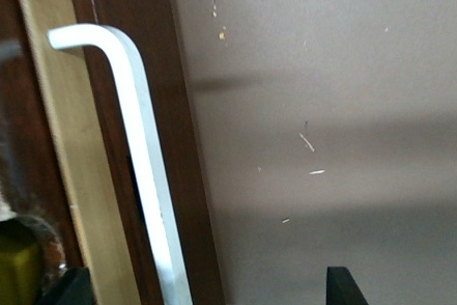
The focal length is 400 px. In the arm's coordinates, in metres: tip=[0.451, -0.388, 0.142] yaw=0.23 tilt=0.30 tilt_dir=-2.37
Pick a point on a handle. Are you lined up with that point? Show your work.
Handle: at (123, 57)
Going straight down, the gripper lands at: (271, 159)
Error right in the image ≈ -0.031 m
Error up in the image ≈ 0.088 m
Image right, in the arm's axes = (cos(yaw), sin(yaw)) = (cos(0.23), sin(0.23)) = (0.974, 0.228)
Image up, in the arm's axes = (-sin(yaw), cos(yaw)) = (-0.228, 0.974)
Move = error right · image right + error up · image up = -0.031 · (0.974, 0.228) + 0.088 · (-0.228, 0.974) = (-0.050, 0.079) m
Goal = tip + move = (0.451, -0.388) + (-0.050, 0.079) = (0.401, -0.309) m
Length of the move = √((-0.050)² + 0.079²) = 0.093 m
Lined up (within 0.02 m)? 0.093 ≥ 0.02, so no
